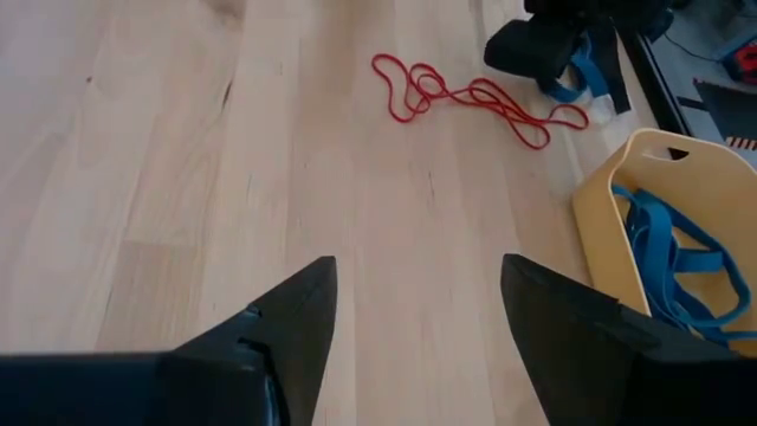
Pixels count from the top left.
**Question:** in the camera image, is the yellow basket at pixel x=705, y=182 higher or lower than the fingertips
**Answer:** The yellow basket at pixel x=705, y=182 is higher in the camera image.

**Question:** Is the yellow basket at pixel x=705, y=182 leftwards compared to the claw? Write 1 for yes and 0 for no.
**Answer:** 0

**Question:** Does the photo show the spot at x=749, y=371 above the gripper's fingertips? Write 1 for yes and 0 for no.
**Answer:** 0.

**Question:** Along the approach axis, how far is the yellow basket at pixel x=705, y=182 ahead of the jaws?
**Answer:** Looking down the gripper's axis, the fingertips are behind the yellow basket at pixel x=705, y=182 by 23.6 cm.

